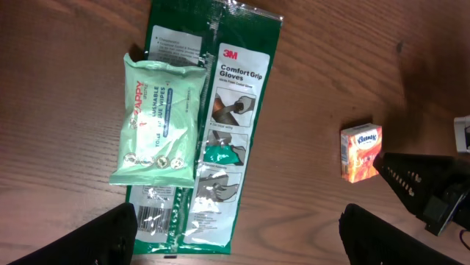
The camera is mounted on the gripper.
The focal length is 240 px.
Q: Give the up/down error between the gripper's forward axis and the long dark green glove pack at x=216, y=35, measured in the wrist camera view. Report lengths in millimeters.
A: up 54 millimeters
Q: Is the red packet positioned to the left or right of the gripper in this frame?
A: right
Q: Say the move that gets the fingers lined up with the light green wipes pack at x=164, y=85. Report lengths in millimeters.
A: left 69 millimeters, up 13 millimeters
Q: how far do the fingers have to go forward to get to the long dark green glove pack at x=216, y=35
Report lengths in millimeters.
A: 199 millimeters
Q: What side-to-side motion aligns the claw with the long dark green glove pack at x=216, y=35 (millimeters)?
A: left 22 millimeters
